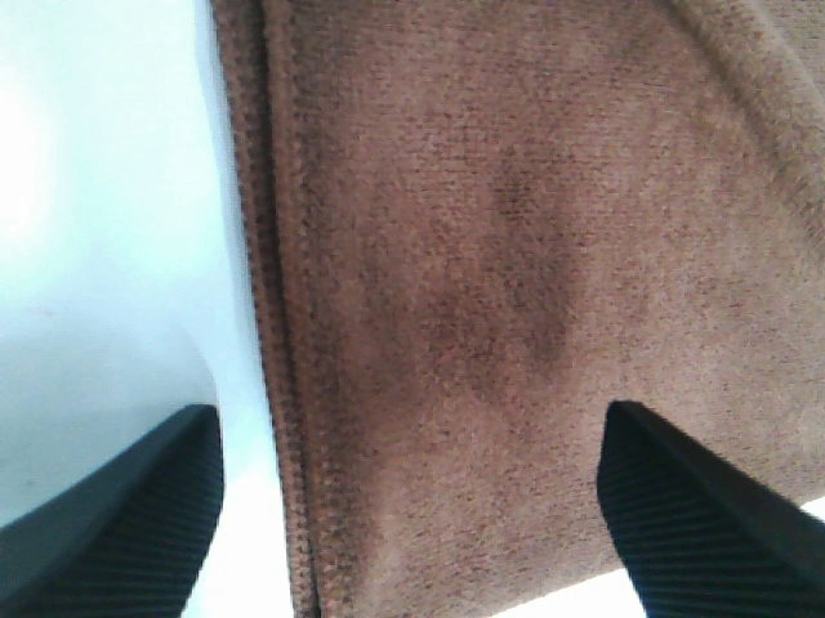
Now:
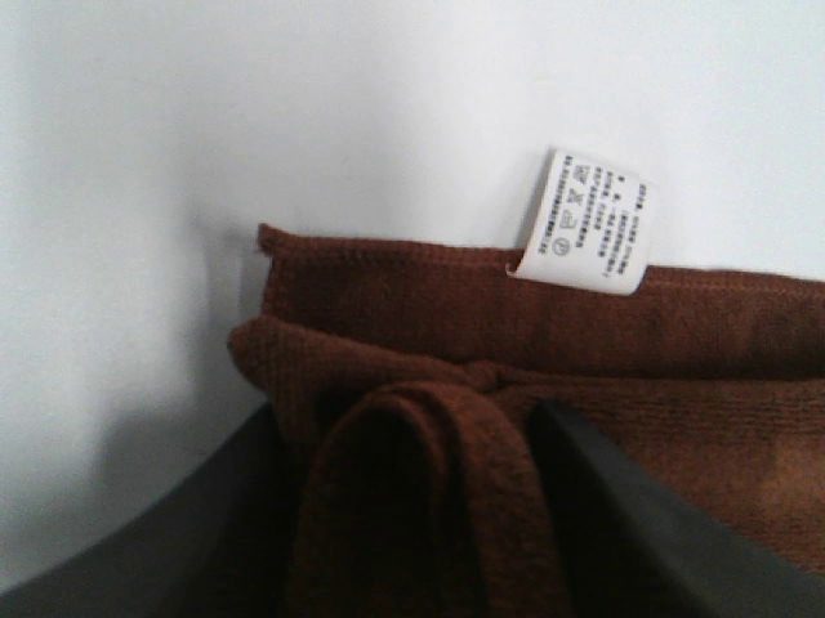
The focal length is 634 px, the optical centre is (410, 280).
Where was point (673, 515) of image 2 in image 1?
on the gripper
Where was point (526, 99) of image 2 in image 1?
out of view
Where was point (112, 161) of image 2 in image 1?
out of view
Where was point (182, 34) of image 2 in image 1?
out of view
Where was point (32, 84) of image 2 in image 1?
out of view
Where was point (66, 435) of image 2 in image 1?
out of view
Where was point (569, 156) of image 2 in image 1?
out of view
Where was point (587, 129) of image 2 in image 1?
out of view
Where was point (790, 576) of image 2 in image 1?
on the gripper
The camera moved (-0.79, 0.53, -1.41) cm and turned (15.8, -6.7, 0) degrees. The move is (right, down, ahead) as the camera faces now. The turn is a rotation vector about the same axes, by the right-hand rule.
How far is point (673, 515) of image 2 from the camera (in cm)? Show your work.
In image 1: it moves with the camera, so can't triangulate
Estimated depth ≈ 8.0 cm
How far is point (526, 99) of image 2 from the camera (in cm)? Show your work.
In image 1: out of view, so can't triangulate
Estimated depth ≈ 14.4 cm
